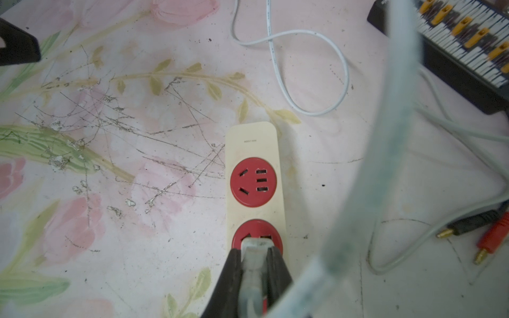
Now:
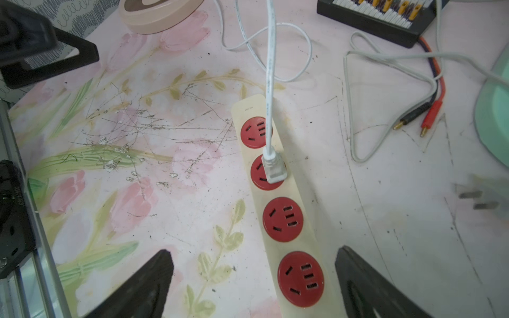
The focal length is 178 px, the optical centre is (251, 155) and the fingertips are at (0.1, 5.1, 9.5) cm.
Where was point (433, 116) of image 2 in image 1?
[499, 237]
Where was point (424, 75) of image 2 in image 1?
[499, 165]
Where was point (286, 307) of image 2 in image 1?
out of view
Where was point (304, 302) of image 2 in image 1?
out of view
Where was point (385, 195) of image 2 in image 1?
out of view
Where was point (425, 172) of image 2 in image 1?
[465, 316]
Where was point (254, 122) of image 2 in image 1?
[253, 165]
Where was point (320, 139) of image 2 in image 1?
[330, 214]
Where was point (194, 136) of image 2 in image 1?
[168, 156]
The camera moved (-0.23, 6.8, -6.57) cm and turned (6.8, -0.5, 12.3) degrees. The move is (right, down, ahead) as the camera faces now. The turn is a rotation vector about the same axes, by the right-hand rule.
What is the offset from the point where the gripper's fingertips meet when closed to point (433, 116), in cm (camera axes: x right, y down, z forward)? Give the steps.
Same point in image 1: (499, 237)
Lens distortion: small
With the camera's turn undone = (499, 237) rotated by (-6.8, 0.5, -12.3) degrees = (530, 205)
Shift in x = 530 - 433 = 97 px
Pixels from centre = 530 - 251 = 279 px
Depth = (focal length × move right - pixels from centre × move ahead) / shift = (178 × (-0.23) - 279 × (-6.57)) / 97 = (-40.94 - (-1833.03)) / 97 = 1792.09 / 97 = 18.5 cm
Right of the camera ≈ 18.9 cm
Down from the camera ≈ -3.7 cm
From the fingertips = (right, down, depth) - fingertips = (18.9, -3.7, 18.5) - (0.1, 5.1, 9.5) = (18.8, -8.8, 9.0) cm
Between the fingers? no
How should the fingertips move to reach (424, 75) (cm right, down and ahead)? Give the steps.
Same point in image 1: (499, 165)
Lens distortion: small
With the camera's turn undone = (499, 165) rotated by (-6.8, 0.5, -12.3) degrees = (501, 132)
Shift in x = 501 - 424 = 77 px
Pixels from centre = 501 - 251 = 250 px
Depth = (focal length × move right - pixels from centre × move ahead) / shift = (178 × (-0.23) - 250 × (-6.57)) / 77 = (-40.94 - (-1642.5)) / 77 = 1601.56 / 77 = 20.8 cm
Right of the camera ≈ 20.2 cm
Down from the camera ≈ -8.7 cm
From the fingertips = (right, down, depth) - fingertips = (20.2, -8.7, 20.8) - (0.1, 5.1, 9.5) = (20.1, -13.8, 11.3) cm
Between the fingers? no
